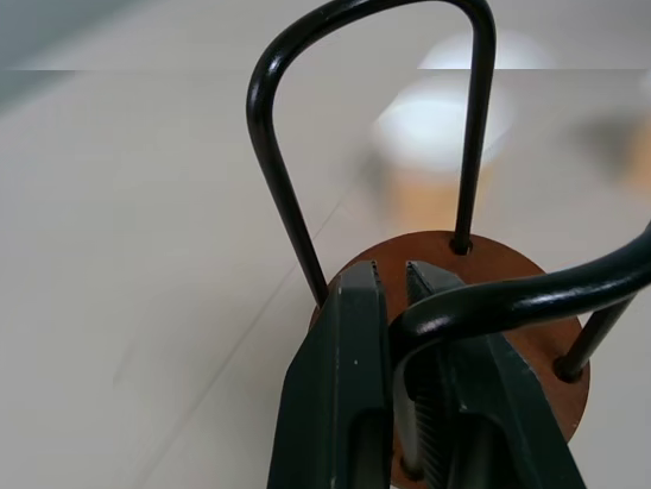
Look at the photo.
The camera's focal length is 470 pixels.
Going by depth from the camera, is the surface at (394, 212) the nearer one relative to the surface at (627, 284)? no
Camera-to-surface at (566, 449) range in cm? Reply in plain English. The distance between the lens and the surface at (566, 449) is 5.6 cm.
Distance of the surface at (495, 364) from the lens in cm? Reply in plain English. The distance between the lens and the surface at (495, 364) is 6.3 cm.
